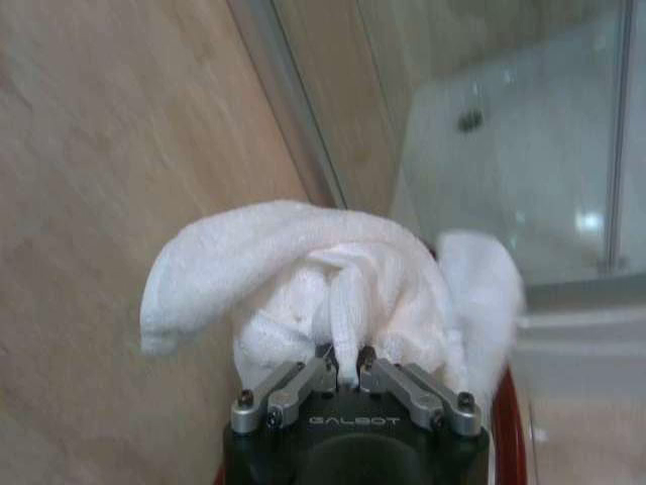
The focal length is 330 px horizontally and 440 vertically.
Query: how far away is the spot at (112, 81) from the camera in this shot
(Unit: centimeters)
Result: I'd say 23 centimetres.
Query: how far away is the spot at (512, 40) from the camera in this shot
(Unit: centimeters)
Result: I'd say 32 centimetres.
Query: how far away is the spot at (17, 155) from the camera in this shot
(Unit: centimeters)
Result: I'd say 18 centimetres.
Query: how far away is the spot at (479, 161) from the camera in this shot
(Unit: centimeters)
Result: I'd say 39 centimetres.
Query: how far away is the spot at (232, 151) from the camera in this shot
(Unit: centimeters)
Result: I'd say 32 centimetres.
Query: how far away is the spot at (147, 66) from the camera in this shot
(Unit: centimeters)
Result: I'd say 25 centimetres.
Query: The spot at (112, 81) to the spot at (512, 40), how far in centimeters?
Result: roughly 35 centimetres
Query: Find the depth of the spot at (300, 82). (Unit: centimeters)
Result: That's 38 centimetres.
